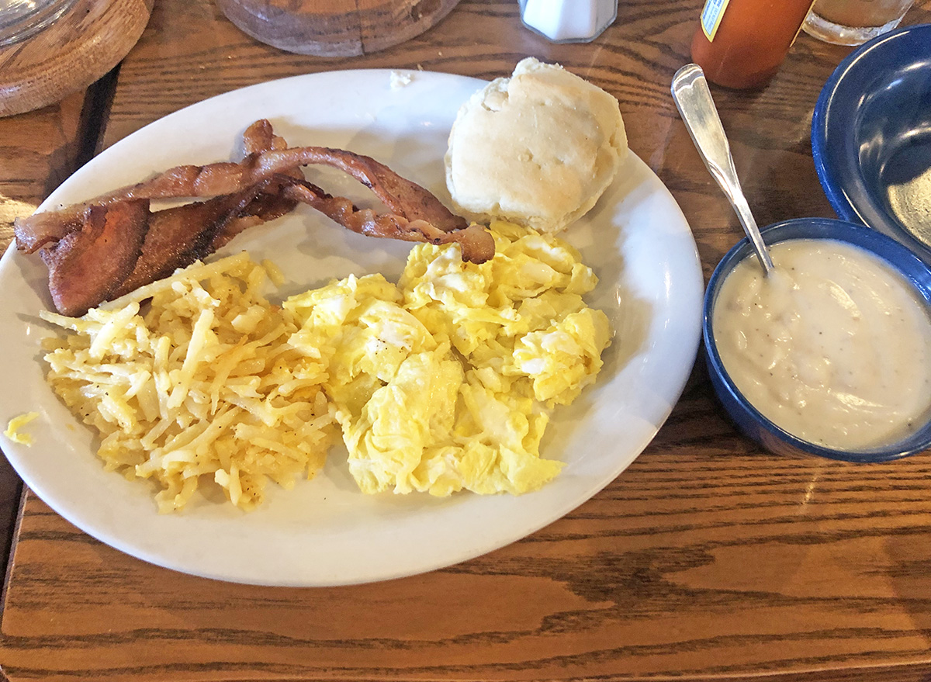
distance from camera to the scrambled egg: 312 mm
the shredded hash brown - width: 103 mm
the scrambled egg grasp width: 112 mm
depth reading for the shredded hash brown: 292 mm
